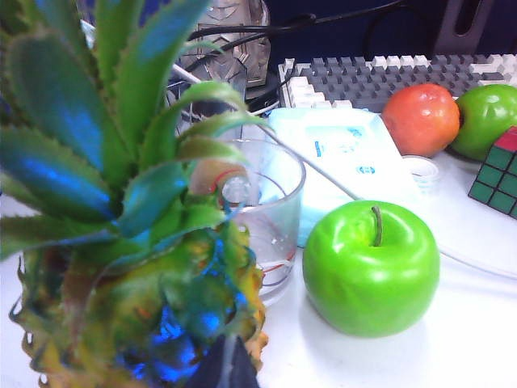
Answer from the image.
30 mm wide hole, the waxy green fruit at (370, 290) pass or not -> no
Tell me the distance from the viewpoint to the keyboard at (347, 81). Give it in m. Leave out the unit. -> 0.461
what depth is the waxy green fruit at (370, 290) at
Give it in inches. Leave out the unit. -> 7.5
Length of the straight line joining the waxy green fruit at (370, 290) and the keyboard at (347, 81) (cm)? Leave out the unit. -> 33.6
